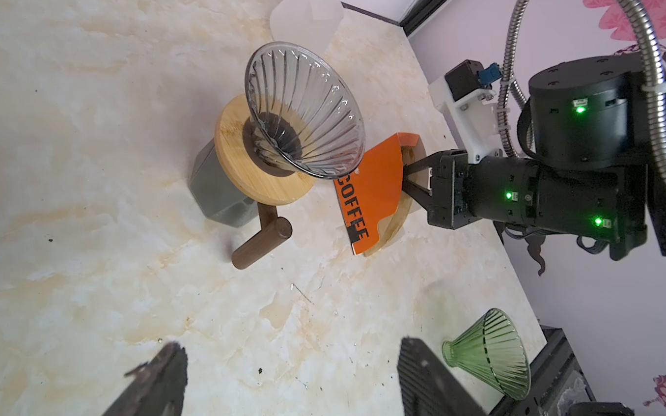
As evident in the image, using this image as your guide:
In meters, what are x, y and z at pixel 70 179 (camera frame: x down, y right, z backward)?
(-0.023, -0.230, -0.259)

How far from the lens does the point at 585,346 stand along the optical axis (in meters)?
0.740

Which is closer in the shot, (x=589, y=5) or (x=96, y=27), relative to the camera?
(x=96, y=27)

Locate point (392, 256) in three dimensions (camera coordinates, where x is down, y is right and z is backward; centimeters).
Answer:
(6.3, 8.2, -50.3)

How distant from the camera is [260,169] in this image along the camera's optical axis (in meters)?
0.262

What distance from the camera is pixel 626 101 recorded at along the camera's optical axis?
0.769 feet

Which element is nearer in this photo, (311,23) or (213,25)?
(213,25)

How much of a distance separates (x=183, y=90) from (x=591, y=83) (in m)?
0.371

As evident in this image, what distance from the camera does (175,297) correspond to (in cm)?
29.1

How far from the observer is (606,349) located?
717 millimetres

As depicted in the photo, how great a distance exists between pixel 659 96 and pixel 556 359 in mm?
609

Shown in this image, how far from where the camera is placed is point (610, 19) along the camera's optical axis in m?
0.624

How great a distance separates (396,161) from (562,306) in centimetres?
57.2

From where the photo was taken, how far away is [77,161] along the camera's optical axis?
0.266 metres

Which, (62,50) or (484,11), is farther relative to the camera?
(484,11)

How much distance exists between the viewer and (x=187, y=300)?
297 mm

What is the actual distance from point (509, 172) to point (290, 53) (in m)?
0.213
